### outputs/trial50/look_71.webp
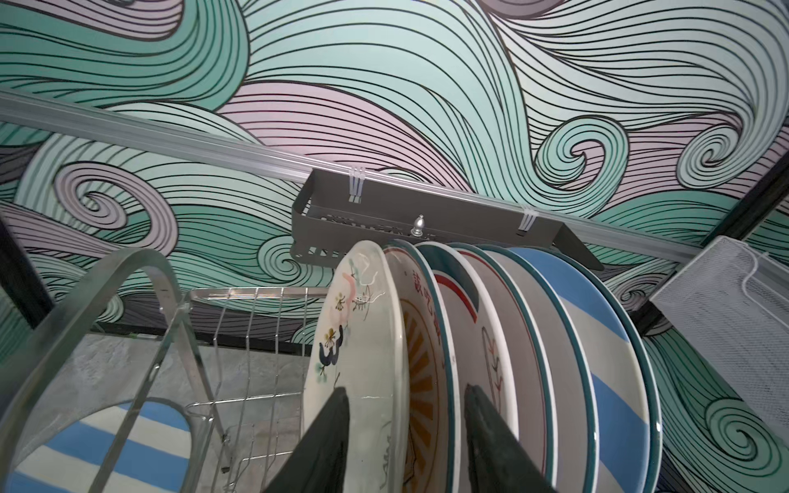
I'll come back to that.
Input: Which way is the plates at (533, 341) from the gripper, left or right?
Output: right
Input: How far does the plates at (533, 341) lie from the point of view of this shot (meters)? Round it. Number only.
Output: 0.14
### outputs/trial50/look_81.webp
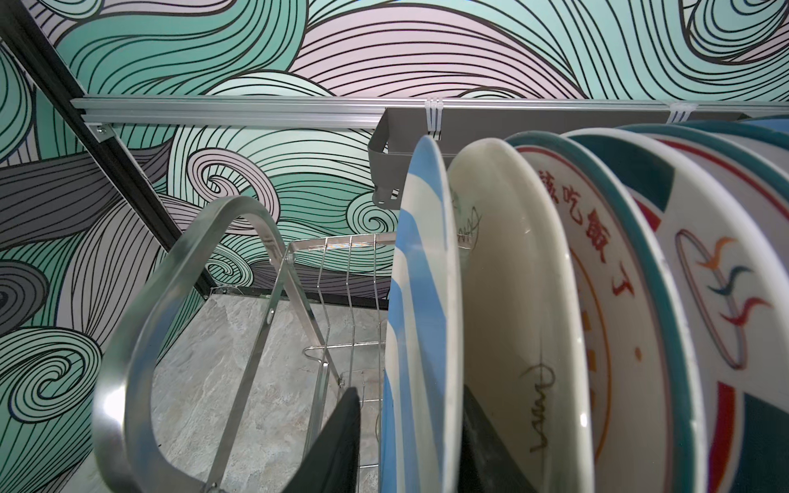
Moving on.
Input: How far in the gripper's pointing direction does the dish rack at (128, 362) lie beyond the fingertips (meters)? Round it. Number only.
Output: 0.02
